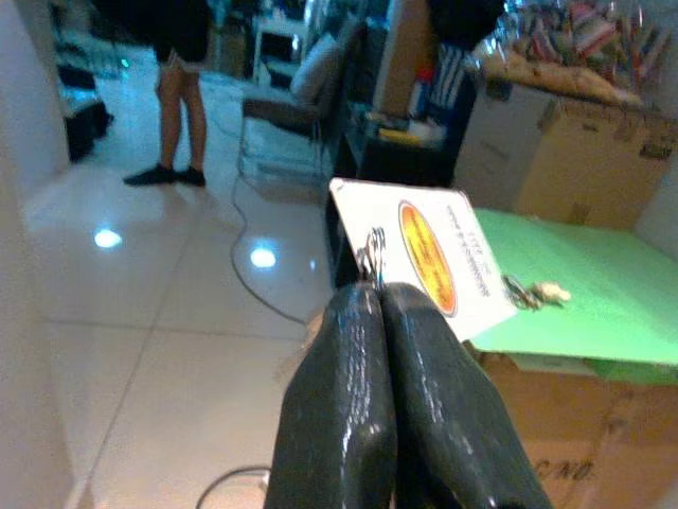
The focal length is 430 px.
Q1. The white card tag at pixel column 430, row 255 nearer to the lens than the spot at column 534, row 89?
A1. yep

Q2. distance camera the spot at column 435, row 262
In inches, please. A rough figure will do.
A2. The range from the camera to the spot at column 435, row 262 is 6 inches.

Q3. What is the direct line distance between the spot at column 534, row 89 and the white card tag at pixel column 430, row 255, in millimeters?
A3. The straight-line distance between the spot at column 534, row 89 and the white card tag at pixel column 430, row 255 is 932 millimeters.

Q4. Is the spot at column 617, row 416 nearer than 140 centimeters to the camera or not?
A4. yep

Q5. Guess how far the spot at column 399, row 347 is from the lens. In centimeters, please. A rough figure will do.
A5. The camera sees the spot at column 399, row 347 at a depth of 7 centimeters.

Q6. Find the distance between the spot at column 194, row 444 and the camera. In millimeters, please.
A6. Measured from the camera, the spot at column 194, row 444 is 896 millimeters away.

